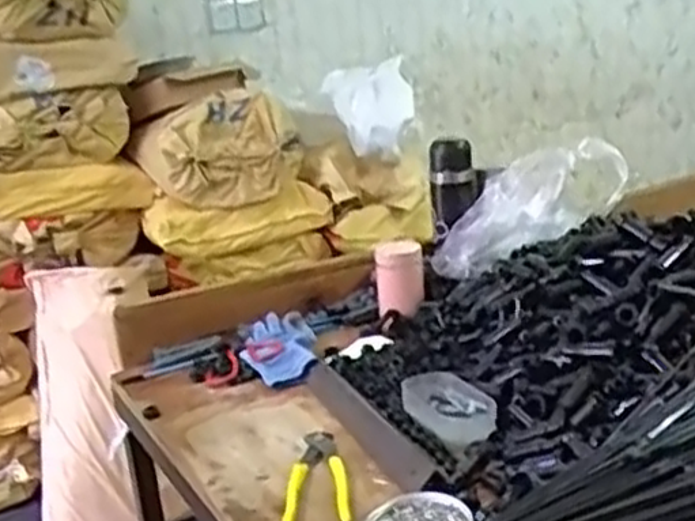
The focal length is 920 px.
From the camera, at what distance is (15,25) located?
2.049 metres

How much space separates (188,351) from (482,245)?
0.413 meters

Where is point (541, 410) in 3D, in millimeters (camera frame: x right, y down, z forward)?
(191, 147, 898)

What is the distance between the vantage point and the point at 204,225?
86.30 inches

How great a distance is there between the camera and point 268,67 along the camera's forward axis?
2701mm

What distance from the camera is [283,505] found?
2.736 feet

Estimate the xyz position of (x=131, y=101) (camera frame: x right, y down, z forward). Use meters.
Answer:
(-0.536, -0.394, 2.275)

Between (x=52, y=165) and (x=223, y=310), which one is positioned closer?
(x=223, y=310)

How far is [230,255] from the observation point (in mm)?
2198

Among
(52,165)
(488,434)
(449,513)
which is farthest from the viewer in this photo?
(52,165)

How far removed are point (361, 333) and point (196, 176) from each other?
103.3cm

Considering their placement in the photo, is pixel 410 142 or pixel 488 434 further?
pixel 410 142

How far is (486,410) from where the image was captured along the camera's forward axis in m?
0.909

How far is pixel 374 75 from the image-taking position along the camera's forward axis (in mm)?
2339

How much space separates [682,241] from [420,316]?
1.127ft

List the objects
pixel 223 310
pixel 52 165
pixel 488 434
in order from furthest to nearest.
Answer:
pixel 52 165 > pixel 223 310 > pixel 488 434

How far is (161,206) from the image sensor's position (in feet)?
7.348

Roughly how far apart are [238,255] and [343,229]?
0.914ft

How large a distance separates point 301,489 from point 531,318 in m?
0.332

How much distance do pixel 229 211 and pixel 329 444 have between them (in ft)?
4.292

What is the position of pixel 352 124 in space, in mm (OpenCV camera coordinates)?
(13, -326, 2200)

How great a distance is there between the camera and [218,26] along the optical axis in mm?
2645

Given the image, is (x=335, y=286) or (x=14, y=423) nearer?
(x=335, y=286)
